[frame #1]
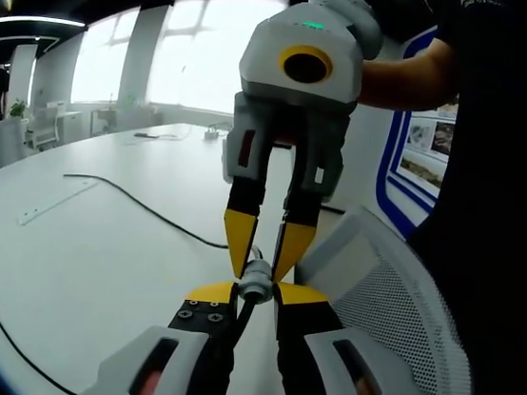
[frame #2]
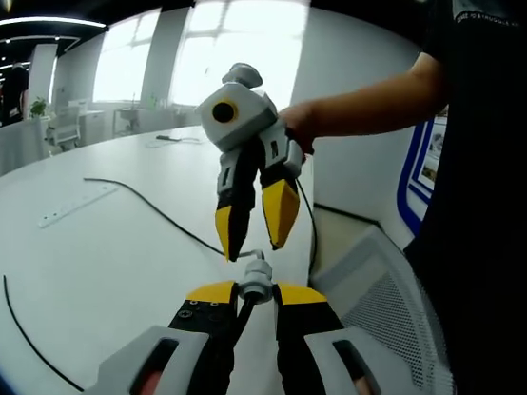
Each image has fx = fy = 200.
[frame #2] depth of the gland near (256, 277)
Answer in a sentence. Looking through the camera, the gland near (256, 277) is about 12.2cm away.
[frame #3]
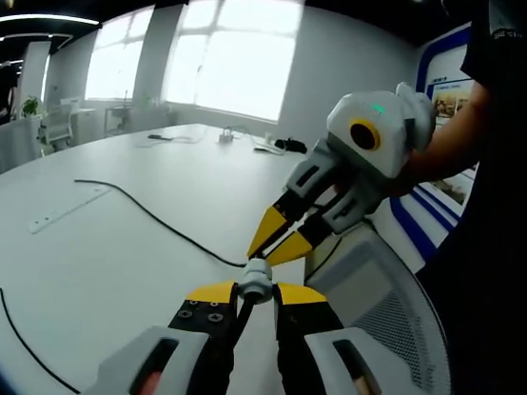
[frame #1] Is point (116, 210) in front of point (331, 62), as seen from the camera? No
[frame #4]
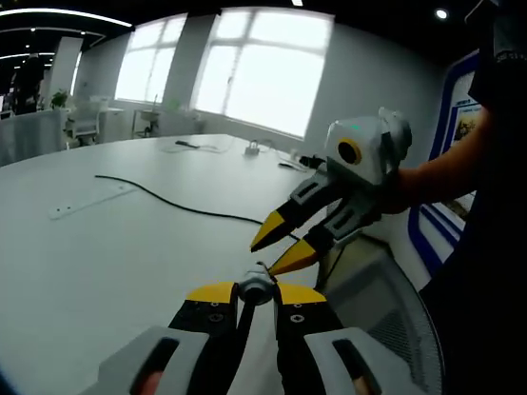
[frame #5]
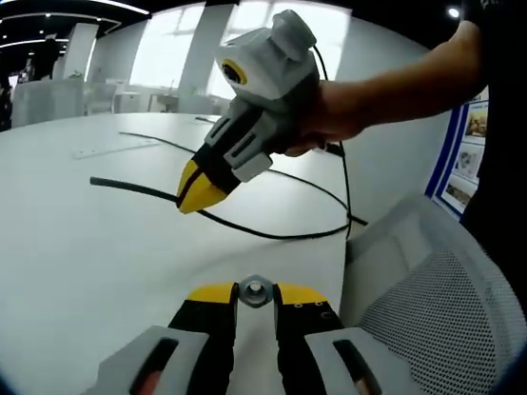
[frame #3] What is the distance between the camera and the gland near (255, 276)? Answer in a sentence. From the lens, the gland near (255, 276) is about 11.7cm away.
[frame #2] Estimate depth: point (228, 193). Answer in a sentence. The z-distance from the camera to point (228, 193) is 19.5cm.
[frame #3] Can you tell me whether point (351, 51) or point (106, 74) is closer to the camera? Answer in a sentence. In the comparison between point (351, 51) and point (106, 74), the closer to the camera is point (351, 51).
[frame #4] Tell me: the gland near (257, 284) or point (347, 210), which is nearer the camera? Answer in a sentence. Of point (347, 210) and the gland near (257, 284), the one nearer the lens is the gland near (257, 284).
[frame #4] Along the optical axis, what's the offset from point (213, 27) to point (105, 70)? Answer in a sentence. The additional distance from the camera to point (105, 70), beyond point (213, 27), is 88.3cm.
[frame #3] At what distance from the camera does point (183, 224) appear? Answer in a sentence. The range from the camera to point (183, 224) is 45.0cm.
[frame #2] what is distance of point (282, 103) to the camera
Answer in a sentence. Along the camera's viewing axis, point (282, 103) is 238.9cm out.
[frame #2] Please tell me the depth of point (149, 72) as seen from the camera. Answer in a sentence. Along the camera's viewing axis, point (149, 72) is 256.8cm out.
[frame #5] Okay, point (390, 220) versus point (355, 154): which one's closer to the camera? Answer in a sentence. Of point (355, 154) and point (390, 220), the one nearer the lens is point (390, 220).
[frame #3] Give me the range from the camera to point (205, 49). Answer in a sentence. The depth of point (205, 49) is 224.7cm.
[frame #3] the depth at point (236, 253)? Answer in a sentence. From where the picture was taken, point (236, 253) is about 41.0cm away.
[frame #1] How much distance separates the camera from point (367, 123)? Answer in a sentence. Point (367, 123) has a depth from the camera of 212.9cm.
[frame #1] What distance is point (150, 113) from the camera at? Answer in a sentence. The distance between the lens and point (150, 113) is 174.8cm.
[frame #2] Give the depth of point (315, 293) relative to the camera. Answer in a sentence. Point (315, 293) has a depth from the camera of 9.3cm.
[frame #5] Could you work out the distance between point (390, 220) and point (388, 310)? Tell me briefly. Straight-line distance, point (390, 220) to point (388, 310): 17.2cm.
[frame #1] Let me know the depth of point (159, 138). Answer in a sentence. From the lens, point (159, 138) is about 113.3cm away.
